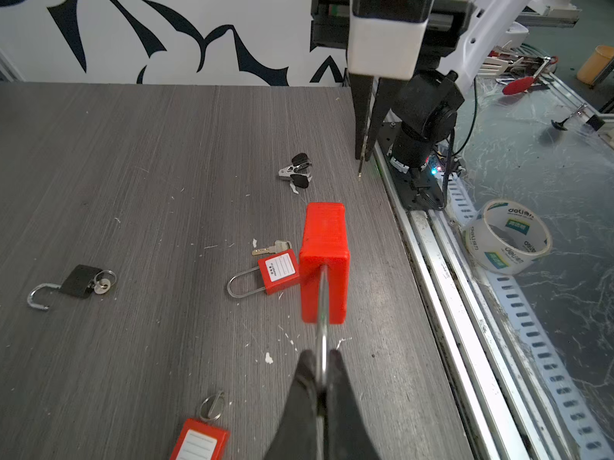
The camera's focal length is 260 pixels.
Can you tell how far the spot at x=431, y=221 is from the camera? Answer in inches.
15.4 in
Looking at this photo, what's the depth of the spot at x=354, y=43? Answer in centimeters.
10.7 cm
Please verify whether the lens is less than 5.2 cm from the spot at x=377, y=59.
No
